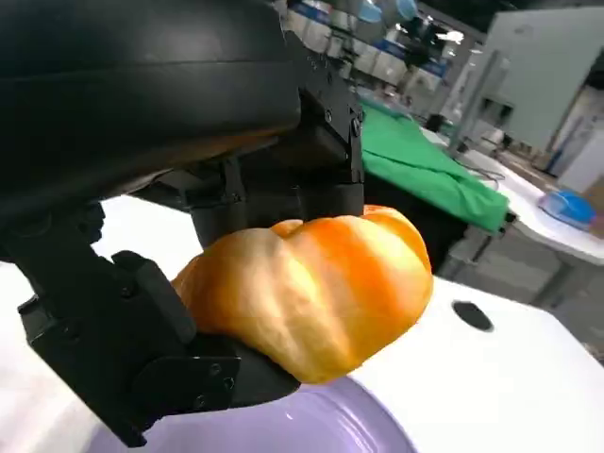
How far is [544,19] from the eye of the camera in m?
1.033

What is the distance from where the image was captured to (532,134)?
3.316 ft

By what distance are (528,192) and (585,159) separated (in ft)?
15.598

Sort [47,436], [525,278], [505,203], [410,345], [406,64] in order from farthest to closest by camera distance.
[406,64] → [525,278] → [505,203] → [410,345] → [47,436]

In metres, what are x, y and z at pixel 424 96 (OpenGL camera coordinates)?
(1.698, 1.912, -5.370)

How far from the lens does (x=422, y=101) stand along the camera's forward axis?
17.726 feet

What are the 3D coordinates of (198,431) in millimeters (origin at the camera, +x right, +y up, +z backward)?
(-66, -125, -225)

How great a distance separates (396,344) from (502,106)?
3.460 feet

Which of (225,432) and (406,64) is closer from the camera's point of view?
(225,432)

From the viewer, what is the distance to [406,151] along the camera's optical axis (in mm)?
832

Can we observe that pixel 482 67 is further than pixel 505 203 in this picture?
Yes

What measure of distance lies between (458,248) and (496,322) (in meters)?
0.288

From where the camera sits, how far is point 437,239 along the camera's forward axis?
29.89 inches

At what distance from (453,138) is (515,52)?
0.304m

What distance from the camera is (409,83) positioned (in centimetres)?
523.3

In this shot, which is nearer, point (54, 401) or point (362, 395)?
point (54, 401)

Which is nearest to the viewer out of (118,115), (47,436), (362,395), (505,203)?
(118,115)

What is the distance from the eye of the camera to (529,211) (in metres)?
0.942

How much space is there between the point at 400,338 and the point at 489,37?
1.270m

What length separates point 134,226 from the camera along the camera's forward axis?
15.45 inches

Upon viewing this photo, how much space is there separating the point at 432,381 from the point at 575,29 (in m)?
1.034

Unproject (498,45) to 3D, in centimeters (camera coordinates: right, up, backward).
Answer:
(62.8, 60.0, -120.4)

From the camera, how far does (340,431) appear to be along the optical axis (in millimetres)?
256
